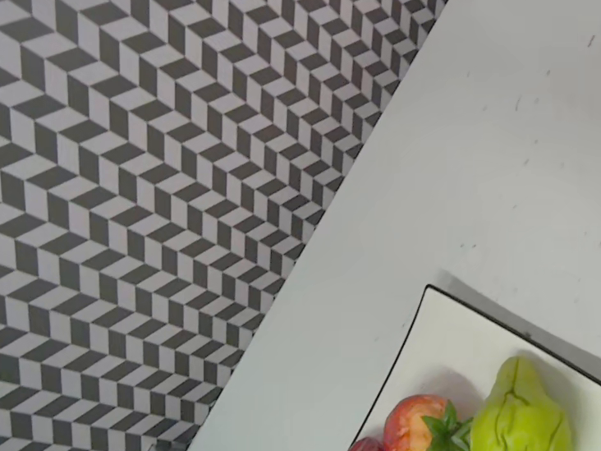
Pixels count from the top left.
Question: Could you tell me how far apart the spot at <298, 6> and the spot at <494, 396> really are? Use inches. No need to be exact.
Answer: Around 19 in, point to point.

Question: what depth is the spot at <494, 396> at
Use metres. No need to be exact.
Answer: Roughly 0.40 m.

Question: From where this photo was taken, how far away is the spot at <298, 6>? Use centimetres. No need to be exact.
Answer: It's roughly 67 cm from the lens.

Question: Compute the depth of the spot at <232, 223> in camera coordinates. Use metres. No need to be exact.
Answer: 0.73 m.

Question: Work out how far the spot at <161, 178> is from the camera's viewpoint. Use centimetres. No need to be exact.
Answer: Roughly 67 cm.

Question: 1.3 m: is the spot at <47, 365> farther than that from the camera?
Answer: No.

